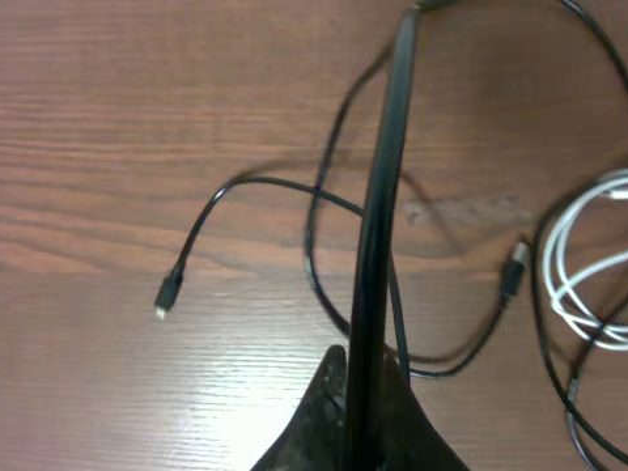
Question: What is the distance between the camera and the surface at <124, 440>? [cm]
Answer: From the lens, the surface at <124, 440> is about 30.8 cm away.

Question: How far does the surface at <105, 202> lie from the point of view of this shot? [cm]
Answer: The surface at <105, 202> is at a depth of 30.6 cm.

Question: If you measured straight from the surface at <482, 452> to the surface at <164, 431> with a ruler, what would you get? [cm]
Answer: The Euclidean distance from the surface at <482, 452> to the surface at <164, 431> measures 21.8 cm.

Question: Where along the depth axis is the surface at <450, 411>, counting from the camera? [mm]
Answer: The distance between the lens and the surface at <450, 411> is 276 mm.

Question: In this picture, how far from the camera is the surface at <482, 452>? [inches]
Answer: The estimated depth of the surface at <482, 452> from the camera is 10.8 in.

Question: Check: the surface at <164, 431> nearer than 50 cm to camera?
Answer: yes

